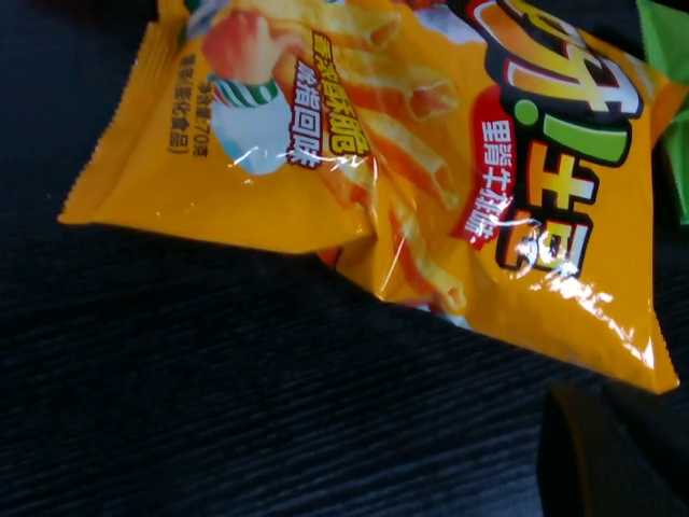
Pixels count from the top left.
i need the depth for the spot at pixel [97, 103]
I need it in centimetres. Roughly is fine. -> About 28 centimetres from the camera.
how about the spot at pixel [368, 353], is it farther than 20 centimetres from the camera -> yes
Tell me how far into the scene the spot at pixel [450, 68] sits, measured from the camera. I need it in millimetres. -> The spot at pixel [450, 68] sits about 237 millimetres away.
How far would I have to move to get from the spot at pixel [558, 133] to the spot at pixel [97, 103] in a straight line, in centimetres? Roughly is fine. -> The distance is about 19 centimetres.
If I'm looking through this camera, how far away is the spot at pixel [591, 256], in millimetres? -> Estimated at 244 millimetres.
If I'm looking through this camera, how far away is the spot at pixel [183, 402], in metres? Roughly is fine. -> It's 0.27 metres away.
